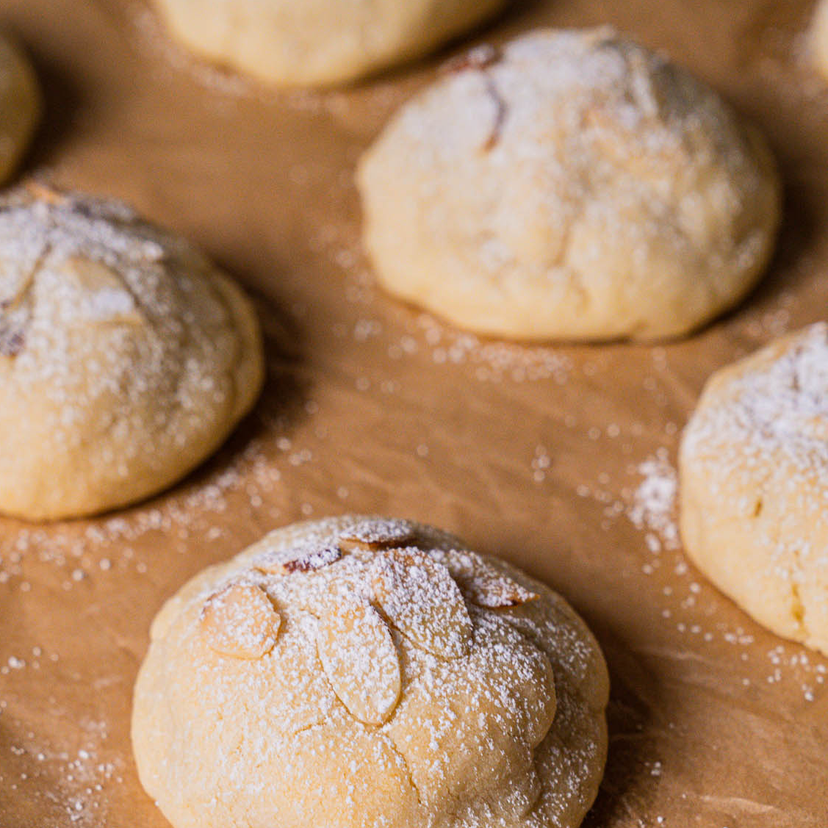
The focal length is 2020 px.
Let me know the depth of point <231, 489>. Round it. Write numbers in words.
twenty-nine centimetres
From where the camera stands, is point <670, 95> or the almond cookie located at <371, 720> closer?
the almond cookie located at <371, 720>
How much is the distance from the almond cookie located at <371, 720> to point <70, 718>? Round it. Write numbers in words.
five centimetres
The sliced almond located at <359, 657> is how far from the camera? Round it. Write numbers in words.
twenty-four centimetres
Is the separation between point <41, 785> and the camera under 35 centimetres? Answer yes or no.
yes
Let me know the depth of point <70, 718>. Round it. Write numbers in words.
twenty-seven centimetres
In the actual world, point <670, 95> is how far from the sliced almond located at <359, 657>? Round it. Write numbers in words.
twelve centimetres
